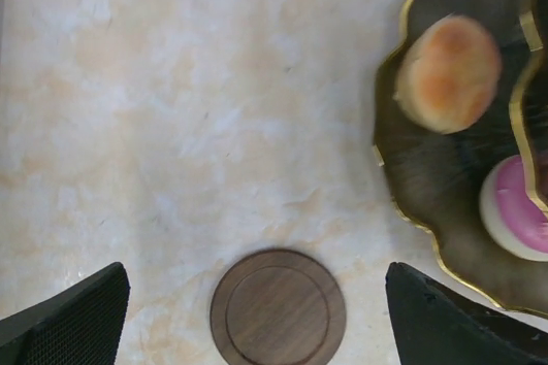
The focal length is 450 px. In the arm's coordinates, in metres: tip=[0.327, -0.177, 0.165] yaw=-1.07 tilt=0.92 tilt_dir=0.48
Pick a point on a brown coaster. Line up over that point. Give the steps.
Brown coaster: pixel (278, 314)
Spot straight below the gripper: (249, 257)
Gap right in the picture: about 0.019 m
Gap up in the picture: about -0.038 m
Picture right, in the arm's axes = (cos(yaw), sin(yaw)) = (cos(-1.07), sin(-1.07)) = (0.480, -0.877)
Picture up, in the arm's axes = (-sin(yaw), cos(yaw)) = (0.877, 0.480)
Move = gap right * picture right + gap up * picture up = 0.019 * (0.480, -0.877) + (-0.038) * (0.877, 0.480) = (-0.024, -0.035) m
New position = tip + move = (0.327, -0.177) + (-0.024, -0.035) = (0.303, -0.212) m
Distance to move = sqrt((-0.024)^2 + (-0.035)^2) = 0.042 m
Lined up to begin with (within 0.02 m)? 0.042 >= 0.02, so no
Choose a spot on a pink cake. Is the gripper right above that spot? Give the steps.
Pink cake: pixel (521, 231)
Spot straight below the gripper: (249, 257)
Gap right in the picture: about 0.162 m
Gap up in the picture: about 0.017 m
Picture right, in the arm's axes = (cos(yaw), sin(yaw)) = (cos(-1.07), sin(-1.07)) = (0.480, -0.877)
Picture up, in the arm's axes = (-sin(yaw), cos(yaw)) = (0.877, 0.480)
Move = gap right * picture right + gap up * picture up = 0.162 * (0.480, -0.877) + 0.017 * (0.877, 0.480) = (0.093, -0.134) m
New position = tip + move = (0.327, -0.177) + (0.093, -0.134) = (0.420, -0.311) m
Distance to move = sqrt(0.093^2 + (-0.134)^2) = 0.163 m
Lined up (within 0.02 m)? 0.163 >= 0.02, so no
